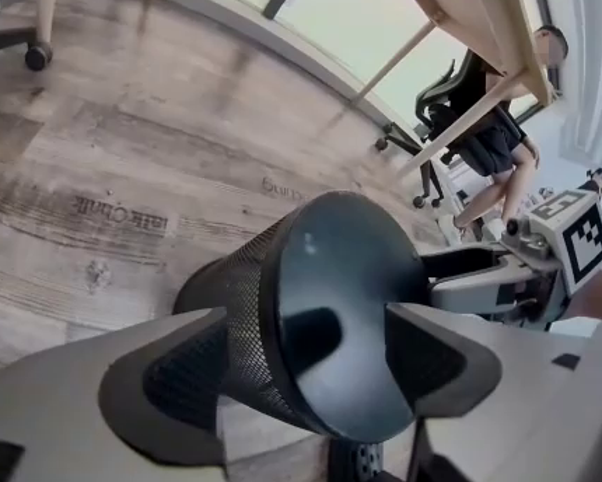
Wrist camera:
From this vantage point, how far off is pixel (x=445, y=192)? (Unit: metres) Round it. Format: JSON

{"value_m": 1.52}

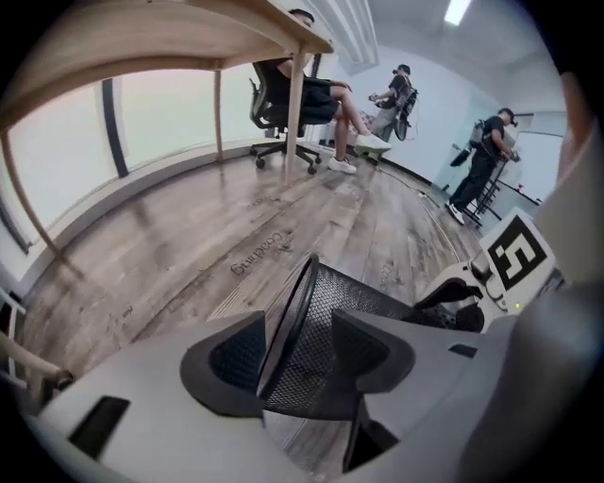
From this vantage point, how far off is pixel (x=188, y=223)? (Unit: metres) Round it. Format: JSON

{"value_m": 0.45}

